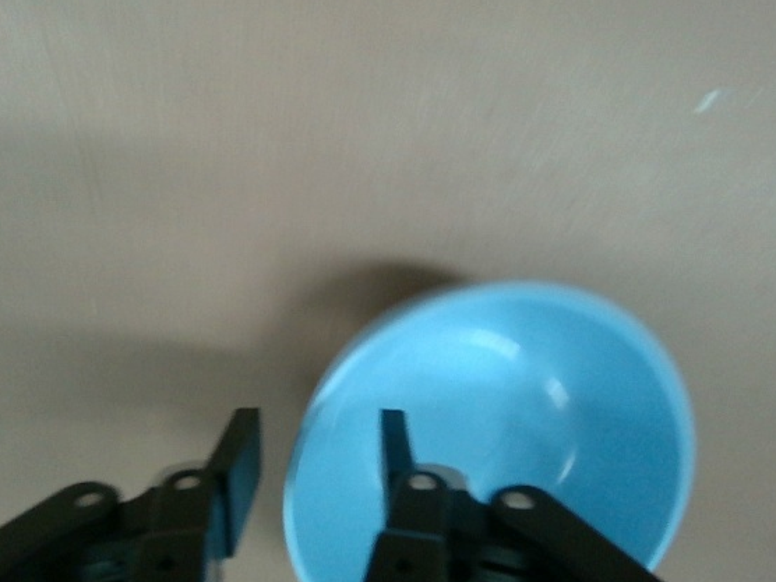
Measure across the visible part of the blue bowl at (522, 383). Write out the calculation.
Real size ≈ 13.0 cm
Edge pixels: (296, 442), (691, 418)
Size in pixels = sqrt((691 - 296)^2 + (442 - 418)^2) = 396 px
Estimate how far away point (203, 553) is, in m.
0.087
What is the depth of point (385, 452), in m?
0.133
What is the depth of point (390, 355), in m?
0.193
